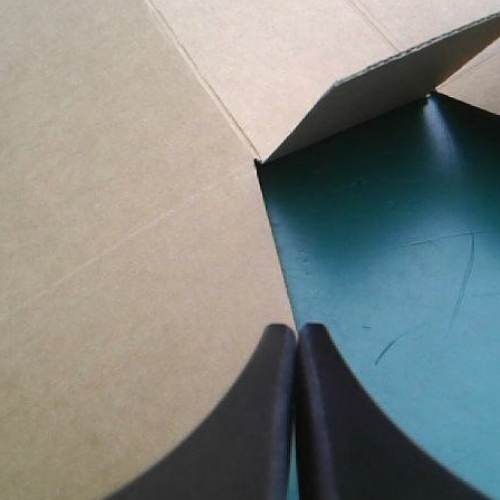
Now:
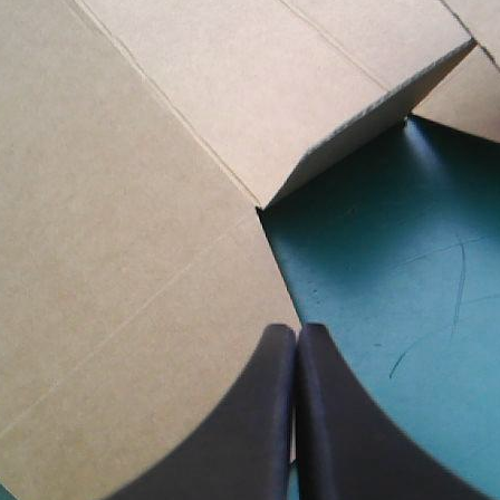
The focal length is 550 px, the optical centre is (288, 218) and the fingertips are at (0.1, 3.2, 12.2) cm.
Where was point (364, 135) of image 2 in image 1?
[384, 100]
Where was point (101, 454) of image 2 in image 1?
[36, 403]
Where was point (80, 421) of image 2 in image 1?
[19, 363]
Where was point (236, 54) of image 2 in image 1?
[254, 2]
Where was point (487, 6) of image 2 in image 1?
out of view
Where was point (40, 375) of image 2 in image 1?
out of view
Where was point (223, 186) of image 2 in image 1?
[222, 133]
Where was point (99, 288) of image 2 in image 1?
[65, 222]
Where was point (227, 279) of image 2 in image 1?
[211, 232]
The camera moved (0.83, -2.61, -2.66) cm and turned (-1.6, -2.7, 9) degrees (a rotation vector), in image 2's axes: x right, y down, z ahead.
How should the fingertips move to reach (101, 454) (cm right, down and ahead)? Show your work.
Match in image 1: (36, 403)
Lens distortion: small
Without the rotation = (36, 403) rotated by (1.6, 2.7, -9) degrees = (99, 417)
Shift in y = 417 - 454 = -37 px
Pixels from centre = 417 - 218 = 199 px
Depth = (focal length * move down - pixels from centre * move ahead) / shift = (550 * (-2.61) - 199 * (-2.66)) / (-37) = (-1435.5 - (-529.34)) / (-37) = -906.16 / (-37) = 24.5 cm
Right of the camera = (x - centre x) * depth / focal length = (101 - 288) * 24.5 / 550 = -8.3 cm
Down from the camera = (y - centre y) * depth / focal length = (454 - 218) * 24.5 / 550 = 10.5 cm
From the fingertips = (right, down, depth) - fingertips = (-8.3, 10.5, 24.5) - (0.1, 3.2, 12.2) = (-8.4, 7.3, 12.3) cm
Is that point where the fingertips would close? no
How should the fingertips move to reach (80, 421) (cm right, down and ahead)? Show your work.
Match in image 1: (19, 363)
Lens distortion: small
Without the rotation = (19, 363) rotated by (1.6, 2.7, -9) degrees = (76, 381)
Shift in y = 381 - 421 = -40 px
Pixels from centre = 381 - 218 = 163 px
Depth = (focal length * move down - pixels from centre * move ahead) / shift = (550 * (-2.61) - 163 * (-2.66)) / (-40) = (-1435.5 - (-433.58)) / (-40) = -1001.92 / (-40) = 25.0 cm
Right of the camera ≈ -9.3 cm
Down from the camera ≈ 9.1 cm
From the fingertips = (right, down, depth) - fingertips = (-9.3, 9.1, 25.0) - (0.1, 3.2, 12.2) = (-9.4, 5.9, 12.8) cm
Is that point where the fingertips would close? no
